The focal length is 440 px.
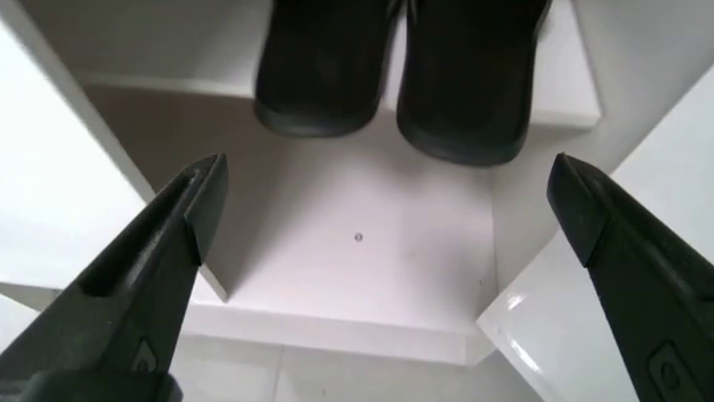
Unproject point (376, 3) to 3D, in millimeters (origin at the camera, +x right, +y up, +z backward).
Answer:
(11, 111, -239)

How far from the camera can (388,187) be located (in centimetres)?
43.0

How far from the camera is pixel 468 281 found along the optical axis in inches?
15.17

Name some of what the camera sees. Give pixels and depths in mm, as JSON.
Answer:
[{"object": "slippers", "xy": [463, 64], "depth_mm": 223}]

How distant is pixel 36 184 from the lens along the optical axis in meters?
0.23

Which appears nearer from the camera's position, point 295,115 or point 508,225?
point 295,115

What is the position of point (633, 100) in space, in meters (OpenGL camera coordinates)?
(0.130, 0.047, -0.201)

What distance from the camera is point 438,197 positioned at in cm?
42.3

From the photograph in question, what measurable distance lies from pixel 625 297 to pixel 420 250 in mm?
304

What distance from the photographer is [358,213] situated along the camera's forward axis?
0.42 meters

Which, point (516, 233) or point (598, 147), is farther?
point (516, 233)

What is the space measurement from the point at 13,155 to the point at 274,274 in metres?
0.23

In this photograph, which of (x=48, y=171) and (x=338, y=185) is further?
(x=338, y=185)

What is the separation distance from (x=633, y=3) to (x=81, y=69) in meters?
0.30

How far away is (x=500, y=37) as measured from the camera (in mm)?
226

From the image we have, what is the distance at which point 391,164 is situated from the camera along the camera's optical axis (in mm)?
441

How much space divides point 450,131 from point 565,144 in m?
0.10

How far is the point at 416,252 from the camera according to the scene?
1.308 ft
